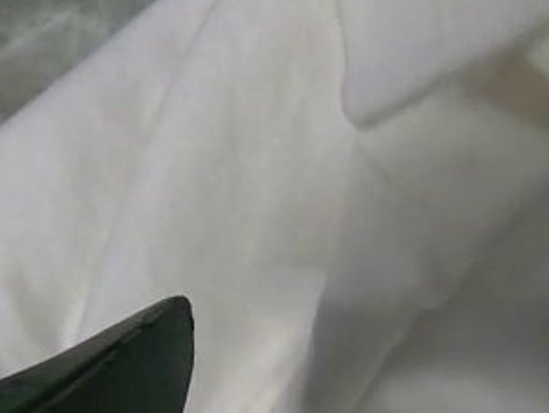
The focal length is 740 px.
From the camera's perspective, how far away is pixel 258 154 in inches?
6.63

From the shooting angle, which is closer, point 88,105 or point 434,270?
point 434,270

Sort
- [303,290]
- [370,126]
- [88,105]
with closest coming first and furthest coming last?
[370,126]
[303,290]
[88,105]

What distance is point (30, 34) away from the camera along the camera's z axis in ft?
0.755

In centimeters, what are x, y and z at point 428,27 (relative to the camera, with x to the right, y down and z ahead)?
(3.0, -3.5, 14.1)

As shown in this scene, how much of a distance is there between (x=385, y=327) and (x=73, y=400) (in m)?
0.082

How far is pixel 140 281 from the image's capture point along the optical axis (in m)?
0.185

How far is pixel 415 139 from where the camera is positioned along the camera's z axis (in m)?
0.149

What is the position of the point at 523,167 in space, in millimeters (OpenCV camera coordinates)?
(50, -8, 143)

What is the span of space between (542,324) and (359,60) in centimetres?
6.8

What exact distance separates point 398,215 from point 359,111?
0.023 metres

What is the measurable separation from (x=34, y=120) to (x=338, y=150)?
0.087 meters

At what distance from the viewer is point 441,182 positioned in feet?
0.488

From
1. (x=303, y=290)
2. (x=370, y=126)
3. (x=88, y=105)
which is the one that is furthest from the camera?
(x=88, y=105)

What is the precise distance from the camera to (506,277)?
0.503 ft

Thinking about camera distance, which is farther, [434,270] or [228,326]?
[228,326]

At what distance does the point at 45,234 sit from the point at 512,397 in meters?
0.128

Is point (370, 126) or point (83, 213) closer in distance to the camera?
point (370, 126)

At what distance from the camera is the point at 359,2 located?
14.8 centimetres

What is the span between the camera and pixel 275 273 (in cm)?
17.4

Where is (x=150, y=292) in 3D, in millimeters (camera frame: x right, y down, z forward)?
(-29, 21, 184)

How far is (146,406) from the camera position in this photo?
0.416ft

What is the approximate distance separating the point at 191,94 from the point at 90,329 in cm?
6.8
